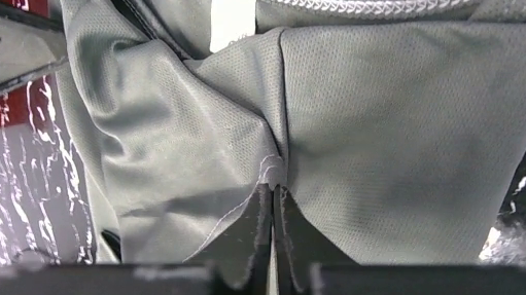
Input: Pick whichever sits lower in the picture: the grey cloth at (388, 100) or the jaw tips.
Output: the jaw tips
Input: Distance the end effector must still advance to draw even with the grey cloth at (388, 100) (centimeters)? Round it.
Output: about 1 cm
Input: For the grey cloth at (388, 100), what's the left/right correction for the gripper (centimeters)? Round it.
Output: right: 4 cm
